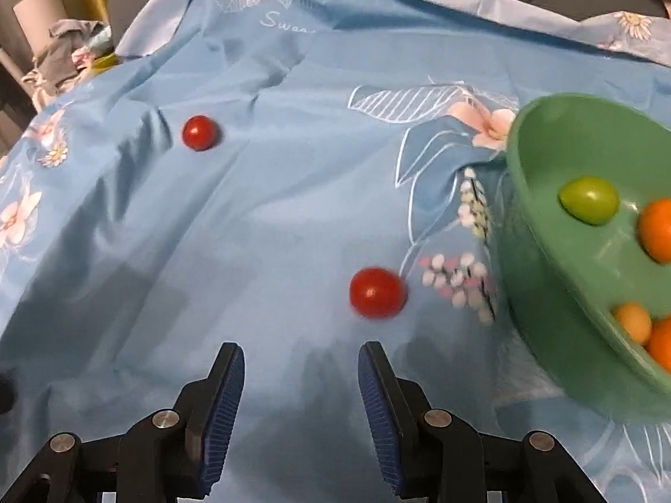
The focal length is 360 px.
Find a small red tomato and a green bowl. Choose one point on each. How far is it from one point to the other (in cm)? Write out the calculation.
Small red tomato: pixel (377, 292), depth ≈ 17.2 cm
Green bowl: pixel (567, 271), depth ≈ 9.6 cm
Offset across the image ≈ 5.3 cm
Depth offset = 17.2 − 9.6 = 7.6 cm
Straight-line distance = √(offset across the image² + depth offset²) = √(5.3² + 7.6²) = 9.3 cm
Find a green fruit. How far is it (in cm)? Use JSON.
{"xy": [587, 198], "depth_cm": 17.9}
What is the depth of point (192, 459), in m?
0.067
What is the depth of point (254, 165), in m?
0.278
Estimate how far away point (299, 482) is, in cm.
13.1
